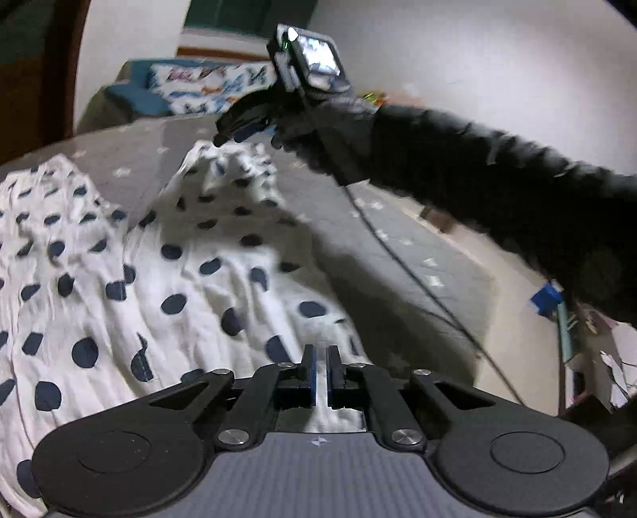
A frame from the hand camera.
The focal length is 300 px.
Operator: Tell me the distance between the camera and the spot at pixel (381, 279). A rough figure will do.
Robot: Around 31 cm.
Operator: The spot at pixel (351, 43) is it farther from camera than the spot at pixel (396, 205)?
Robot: Yes.
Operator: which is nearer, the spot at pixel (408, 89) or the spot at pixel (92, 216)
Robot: The spot at pixel (92, 216).
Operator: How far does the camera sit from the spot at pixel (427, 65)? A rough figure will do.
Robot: Around 231 cm.
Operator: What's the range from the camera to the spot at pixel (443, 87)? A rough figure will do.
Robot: Around 234 cm.
